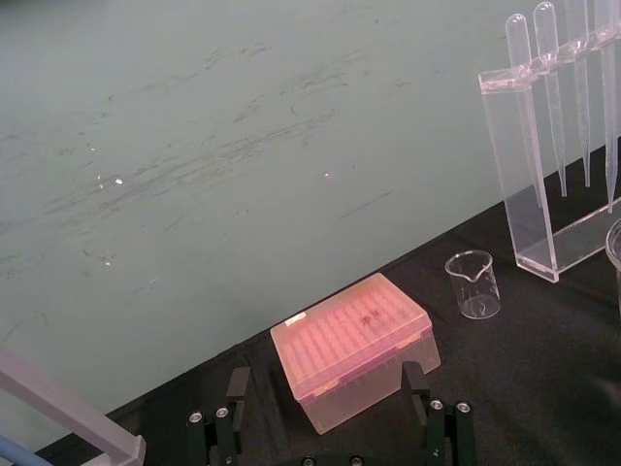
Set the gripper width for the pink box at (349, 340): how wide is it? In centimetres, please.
11.6 centimetres

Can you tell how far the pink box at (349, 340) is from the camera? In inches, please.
12.0 inches

